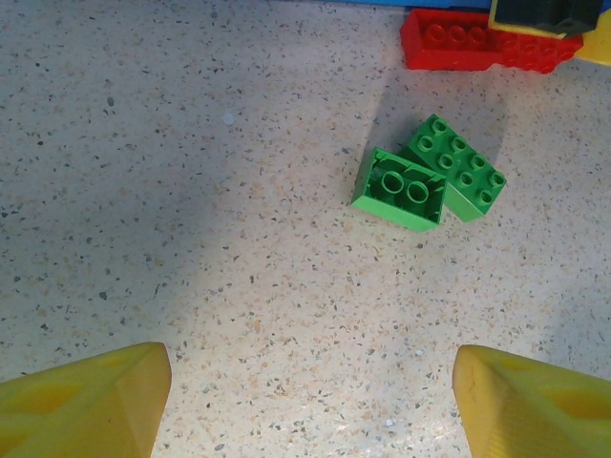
Input: From the camera's view, if the gripper moved a little rightward, would the space between it and the green bricks at (430, 176) get smaller or larger?
Output: Smaller.
Input: Suppose the red brick at (477, 43) was the goal and the gripper had been traveling to the right as the camera sees it. Has it overshot or stopped short?
Output: Stopped short.
Input: From the camera's view, does the red brick at (477, 43) add to the count of things on the gripper's right side?
Output: Yes.
